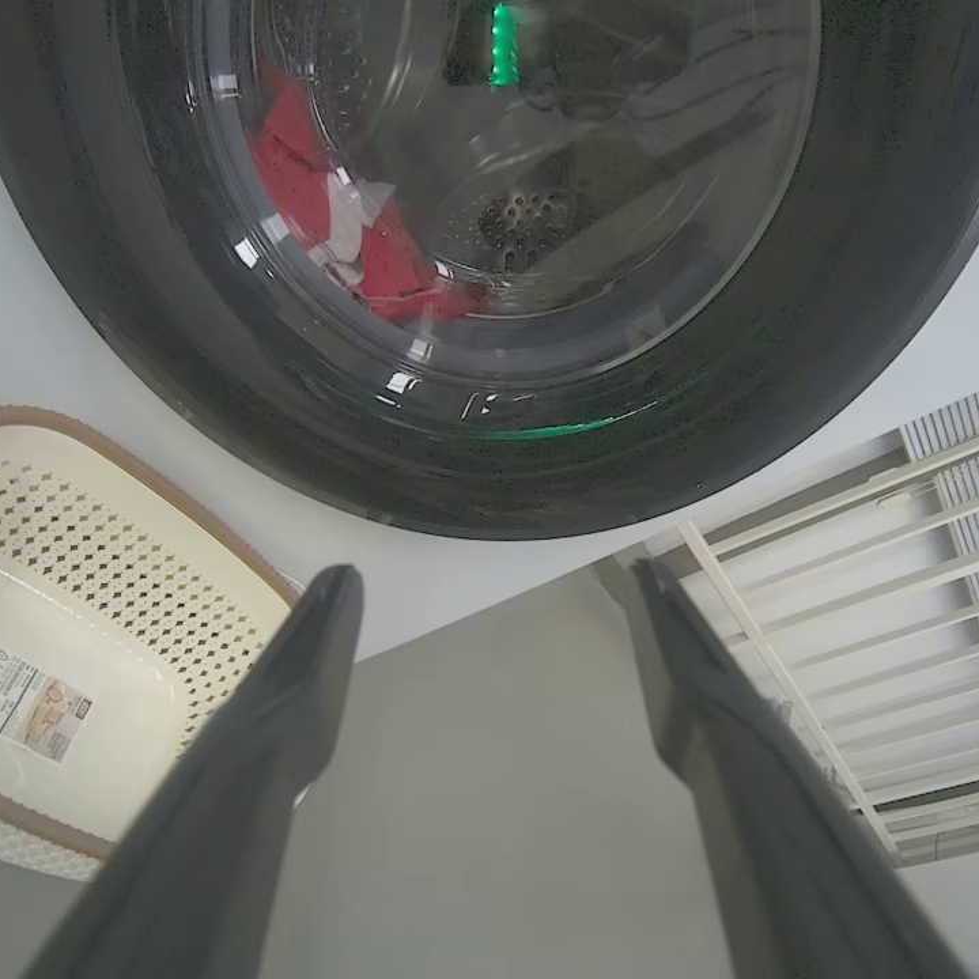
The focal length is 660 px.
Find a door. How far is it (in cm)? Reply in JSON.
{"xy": [166, 339], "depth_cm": 37.5}
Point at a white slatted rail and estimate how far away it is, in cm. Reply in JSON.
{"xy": [945, 574], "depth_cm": 160.3}
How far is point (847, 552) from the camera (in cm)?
162.6
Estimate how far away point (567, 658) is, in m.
1.31
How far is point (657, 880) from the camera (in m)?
1.21
